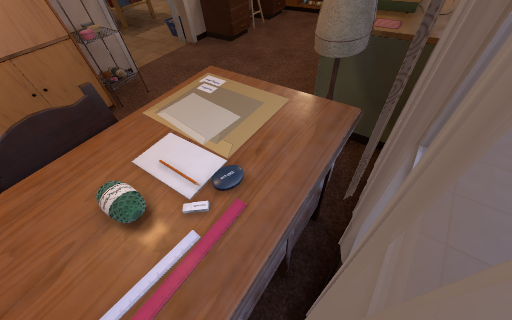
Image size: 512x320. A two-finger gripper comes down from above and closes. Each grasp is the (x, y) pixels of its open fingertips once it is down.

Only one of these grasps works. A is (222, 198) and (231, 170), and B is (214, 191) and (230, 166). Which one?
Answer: B

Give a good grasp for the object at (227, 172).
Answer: [[210, 183], [244, 184]]

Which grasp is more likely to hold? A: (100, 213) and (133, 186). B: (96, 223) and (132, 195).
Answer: A

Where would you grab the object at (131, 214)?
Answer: [[103, 216], [137, 188]]

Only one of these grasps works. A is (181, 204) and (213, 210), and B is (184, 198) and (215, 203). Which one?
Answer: A

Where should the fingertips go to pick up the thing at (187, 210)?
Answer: [[195, 216], [197, 200]]

